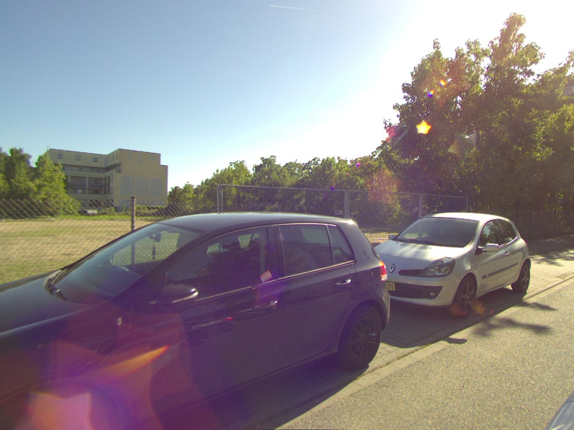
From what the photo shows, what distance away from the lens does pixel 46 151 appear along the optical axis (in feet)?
267

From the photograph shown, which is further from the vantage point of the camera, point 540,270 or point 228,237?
point 540,270

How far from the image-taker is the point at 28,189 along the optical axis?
49.8 m

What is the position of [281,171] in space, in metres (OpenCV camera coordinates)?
(-0.94, -8.21, 70.15)

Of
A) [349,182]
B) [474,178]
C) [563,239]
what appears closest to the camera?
[474,178]

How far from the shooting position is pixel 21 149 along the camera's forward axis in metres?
51.6

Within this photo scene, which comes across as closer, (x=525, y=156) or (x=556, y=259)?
(x=556, y=259)

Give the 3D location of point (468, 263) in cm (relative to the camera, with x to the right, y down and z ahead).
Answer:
(265, 68, 508)

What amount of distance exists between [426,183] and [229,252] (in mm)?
12073

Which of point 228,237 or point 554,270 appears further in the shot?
point 554,270

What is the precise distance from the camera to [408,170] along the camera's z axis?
47.6 ft

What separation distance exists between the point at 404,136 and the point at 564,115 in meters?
13.5

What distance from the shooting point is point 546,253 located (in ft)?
39.9

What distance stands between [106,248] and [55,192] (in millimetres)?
61259

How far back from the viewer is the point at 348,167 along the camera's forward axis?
5108 centimetres

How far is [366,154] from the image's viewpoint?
49043 mm

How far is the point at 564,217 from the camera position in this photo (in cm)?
2504

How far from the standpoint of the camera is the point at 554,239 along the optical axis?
17.2m

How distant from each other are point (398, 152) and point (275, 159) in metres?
50.9

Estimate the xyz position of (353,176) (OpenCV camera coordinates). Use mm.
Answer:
(8346, -4624, 43942)

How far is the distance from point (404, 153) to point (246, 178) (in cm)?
5067

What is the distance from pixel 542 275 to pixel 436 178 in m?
6.07

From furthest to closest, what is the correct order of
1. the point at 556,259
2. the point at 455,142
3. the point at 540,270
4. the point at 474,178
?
the point at 474,178 > the point at 455,142 > the point at 556,259 > the point at 540,270
